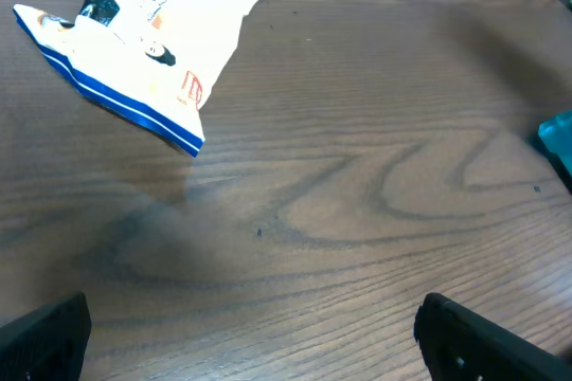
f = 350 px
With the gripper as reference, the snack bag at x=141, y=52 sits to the left.
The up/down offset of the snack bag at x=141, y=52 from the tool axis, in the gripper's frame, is 0.058 metres up.
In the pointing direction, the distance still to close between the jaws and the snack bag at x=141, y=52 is 0.131 metres.
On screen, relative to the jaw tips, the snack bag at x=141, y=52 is higher.
